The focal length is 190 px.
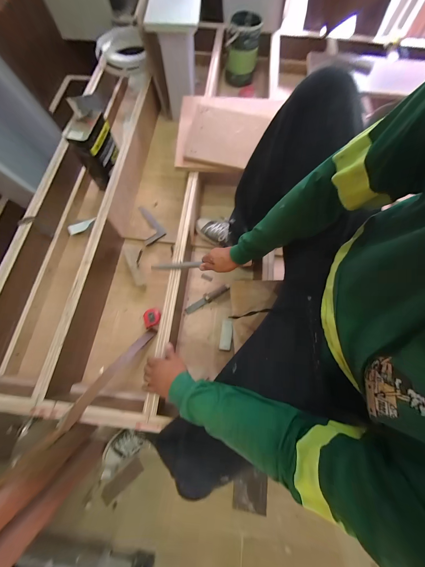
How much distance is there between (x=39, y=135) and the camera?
77.2 centimetres

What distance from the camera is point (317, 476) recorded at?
24.3 cm

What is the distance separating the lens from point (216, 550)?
0.713 metres

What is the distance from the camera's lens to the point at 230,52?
0.943 metres

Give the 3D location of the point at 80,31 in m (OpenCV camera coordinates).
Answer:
(-0.766, -1.456, 1.108)

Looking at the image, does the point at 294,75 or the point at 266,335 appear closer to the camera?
the point at 266,335

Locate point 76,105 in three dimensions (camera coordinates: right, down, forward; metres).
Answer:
(-0.445, -0.581, 0.627)

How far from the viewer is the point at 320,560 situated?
30.35 inches

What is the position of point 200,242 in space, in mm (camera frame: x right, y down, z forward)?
(-50, -173, 805)

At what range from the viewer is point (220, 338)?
69.5 cm

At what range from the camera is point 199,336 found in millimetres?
711

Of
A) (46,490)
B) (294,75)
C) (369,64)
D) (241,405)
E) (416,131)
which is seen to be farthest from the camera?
(294,75)

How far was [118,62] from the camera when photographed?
0.832 m

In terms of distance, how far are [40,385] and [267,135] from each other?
2.811 ft

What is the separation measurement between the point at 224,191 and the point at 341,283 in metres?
0.753

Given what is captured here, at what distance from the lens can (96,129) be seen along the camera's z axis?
65.9cm

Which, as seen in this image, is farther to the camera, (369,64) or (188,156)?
(369,64)

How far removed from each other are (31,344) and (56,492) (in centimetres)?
47.7

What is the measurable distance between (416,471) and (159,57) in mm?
1523

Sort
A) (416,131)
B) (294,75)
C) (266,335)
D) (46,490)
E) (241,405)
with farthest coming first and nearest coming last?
1. (294,75)
2. (46,490)
3. (266,335)
4. (241,405)
5. (416,131)

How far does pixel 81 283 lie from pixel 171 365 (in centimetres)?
39.4

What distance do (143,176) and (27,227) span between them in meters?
0.524

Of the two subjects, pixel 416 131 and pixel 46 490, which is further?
pixel 46 490
